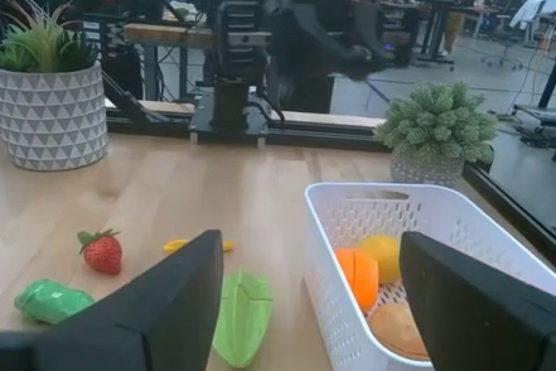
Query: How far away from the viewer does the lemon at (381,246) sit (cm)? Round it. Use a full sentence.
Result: From where the picture was taken, the lemon at (381,246) is about 36 cm away.
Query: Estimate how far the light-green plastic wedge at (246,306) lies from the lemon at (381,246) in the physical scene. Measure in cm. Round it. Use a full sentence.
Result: As the crow flies, the lemon at (381,246) to the light-green plastic wedge at (246,306) is 14 cm.
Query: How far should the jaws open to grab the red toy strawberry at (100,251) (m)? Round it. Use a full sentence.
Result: A gripper closing on the red toy strawberry at (100,251) needs an opening of about 0.03 m.
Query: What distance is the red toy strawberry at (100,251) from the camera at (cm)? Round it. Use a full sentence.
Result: In this image, the depth of the red toy strawberry at (100,251) is roughly 35 cm.
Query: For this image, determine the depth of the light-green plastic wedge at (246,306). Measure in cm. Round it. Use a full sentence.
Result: The light-green plastic wedge at (246,306) has a depth from the camera of 29 cm.
